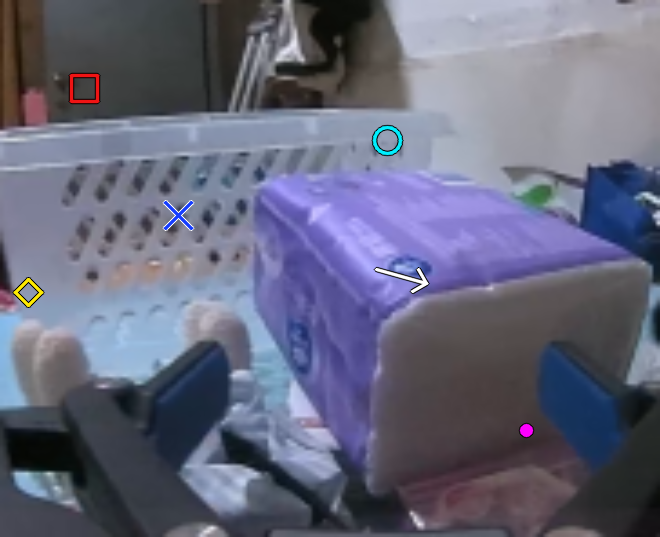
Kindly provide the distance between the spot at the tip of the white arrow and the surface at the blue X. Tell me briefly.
Looks like 186 millimetres.
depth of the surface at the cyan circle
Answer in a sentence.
That's 354 millimetres.
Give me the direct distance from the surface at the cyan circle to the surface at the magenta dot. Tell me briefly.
Just about 206 millimetres.
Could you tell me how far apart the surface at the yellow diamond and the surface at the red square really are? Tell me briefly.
~2510 millimetres
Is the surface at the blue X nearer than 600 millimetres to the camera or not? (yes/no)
Yes
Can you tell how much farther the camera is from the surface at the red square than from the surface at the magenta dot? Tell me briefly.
Just about 2324 millimetres.
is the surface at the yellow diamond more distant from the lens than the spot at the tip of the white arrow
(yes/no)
Yes
